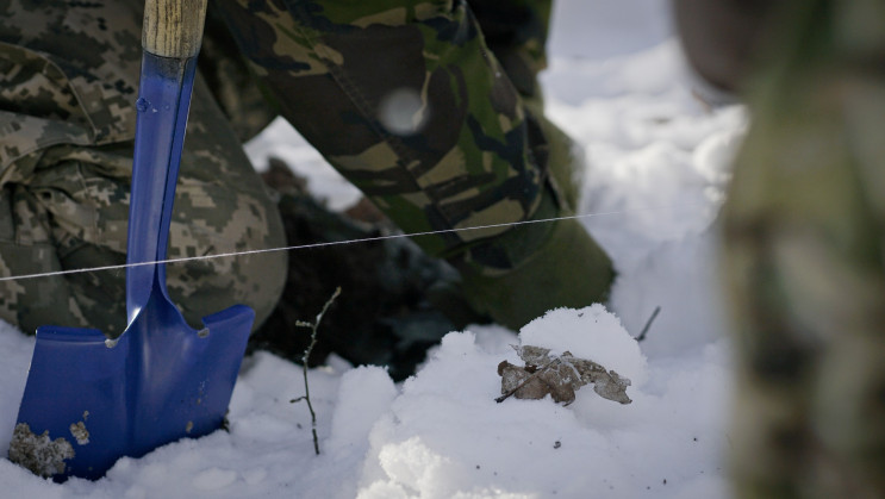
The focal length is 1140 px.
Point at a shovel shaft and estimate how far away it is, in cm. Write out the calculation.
Pixel: (155, 172)
Edge pixels: (129, 322), (167, 57)
Apparent span = sqrt((167 - 129)^2 + (322 - 57)^2) = 268 px
Real span ≈ 20.2 cm
Depth = focal length * real span / apparent span = 1140 * 20.2 / 268 = 85.9 cm
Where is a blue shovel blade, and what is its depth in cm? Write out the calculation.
Pixel: (156, 340)
Edge pixels: (99, 475), (192, 61)
Apparent span = sqrt((192 - 99)^2 + (475 - 61)^2) = 424 px
Real span ≈ 32.1 cm
Depth = focal length * real span / apparent span = 1140 * 32.1 / 424 = 86.3 cm
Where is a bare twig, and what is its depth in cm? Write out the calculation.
Pixel: (305, 363)
Edge pixels: (313, 450), (335, 288)
Apparent span = sqrt((335 - 313)^2 + (450 - 288)^2) = 163 px
Real span ≈ 13.2 cm
Depth = focal length * real span / apparent span = 1140 * 13.2 / 163 = 92.3 cm
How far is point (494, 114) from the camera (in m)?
1.036
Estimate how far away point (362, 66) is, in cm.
96.5
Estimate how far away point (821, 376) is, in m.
0.458
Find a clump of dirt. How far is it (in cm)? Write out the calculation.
Pixel: (39, 451)
Edge pixels: (12, 441), (72, 457)
Apparent span = sqrt((72 - 12)^2 + (457 - 441)^2) = 62 px
Real span ≈ 4.4 cm
Depth = focal length * real span / apparent span = 1140 * 4.4 / 62 = 80.9 cm
